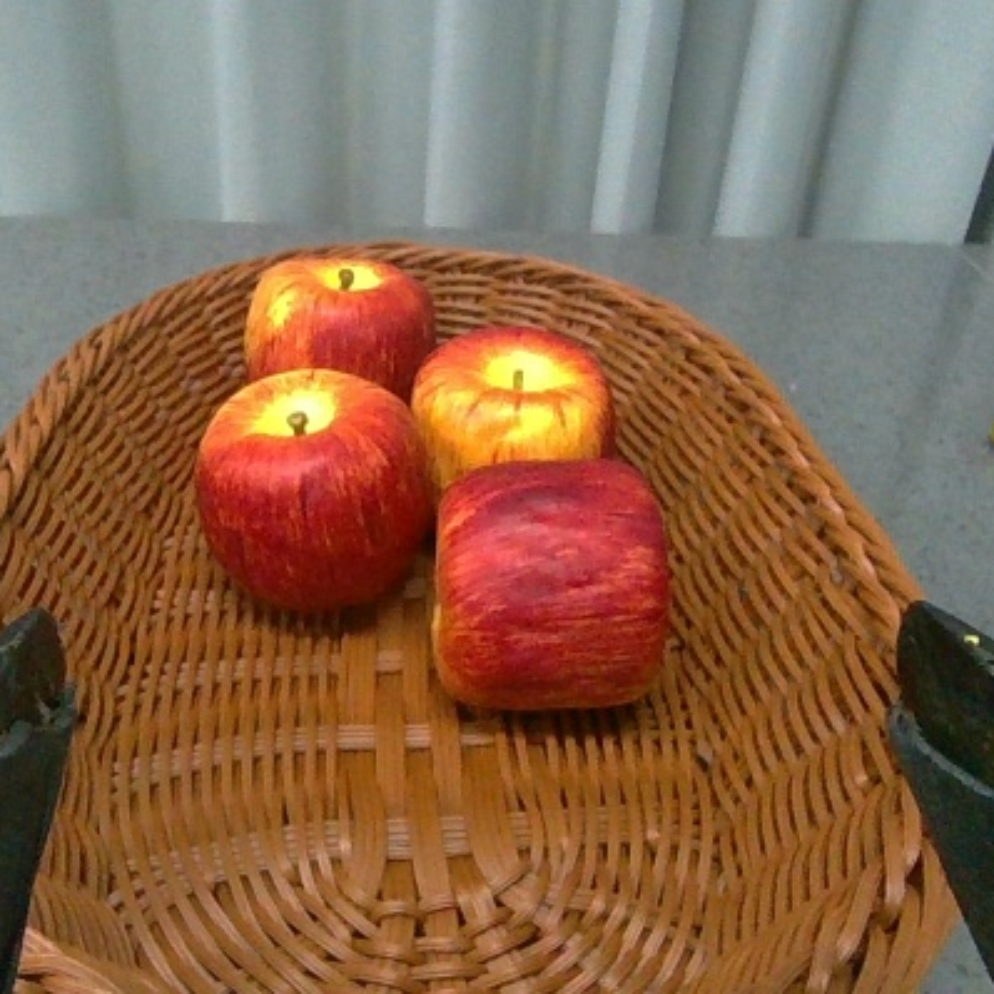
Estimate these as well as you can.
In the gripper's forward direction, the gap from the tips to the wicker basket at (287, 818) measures 8.7 centimetres.
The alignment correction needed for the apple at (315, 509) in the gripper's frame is 2.4 centimetres left and 9.1 centimetres down.
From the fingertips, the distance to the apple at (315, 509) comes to 17.4 centimetres.
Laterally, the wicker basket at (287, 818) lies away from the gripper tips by 3.0 centimetres left.
